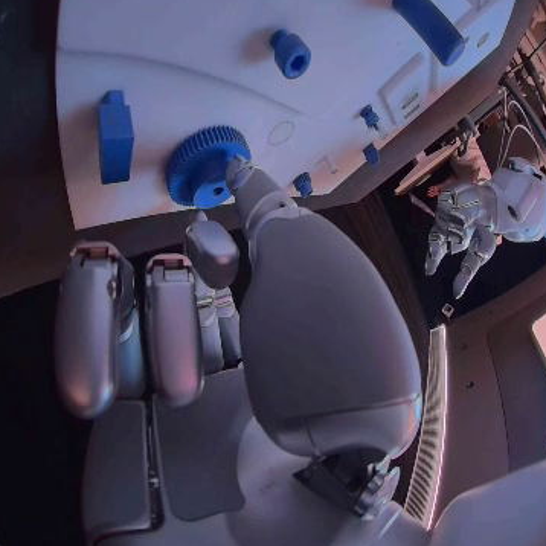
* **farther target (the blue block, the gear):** The gear.
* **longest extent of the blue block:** 0.032 m.
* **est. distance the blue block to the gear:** 0.066 m.
